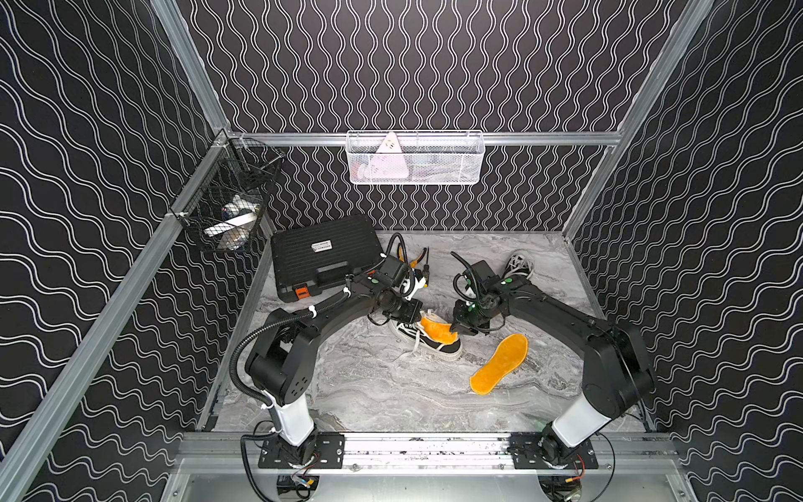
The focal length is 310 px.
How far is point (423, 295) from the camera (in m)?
1.046
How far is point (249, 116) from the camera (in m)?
0.917
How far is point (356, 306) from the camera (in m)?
0.601
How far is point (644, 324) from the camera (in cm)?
86.6
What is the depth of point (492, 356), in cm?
91.3
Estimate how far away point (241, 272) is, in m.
1.057
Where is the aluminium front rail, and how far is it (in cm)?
(205, 454), 76.2 cm
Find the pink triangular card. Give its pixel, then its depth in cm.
(382, 167), 89.6 cm
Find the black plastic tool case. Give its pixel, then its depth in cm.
(306, 259), 105.7 cm
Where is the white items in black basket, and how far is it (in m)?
(233, 234), 0.839 m
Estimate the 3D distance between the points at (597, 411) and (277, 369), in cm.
50.9
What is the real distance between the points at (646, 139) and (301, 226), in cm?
116.9
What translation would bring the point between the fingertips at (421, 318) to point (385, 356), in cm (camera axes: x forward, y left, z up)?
2.8, 10.4, -11.6
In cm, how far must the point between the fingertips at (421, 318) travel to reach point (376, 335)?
16.6
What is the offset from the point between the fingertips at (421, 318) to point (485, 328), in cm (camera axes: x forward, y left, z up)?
-8.4, -16.1, -1.1
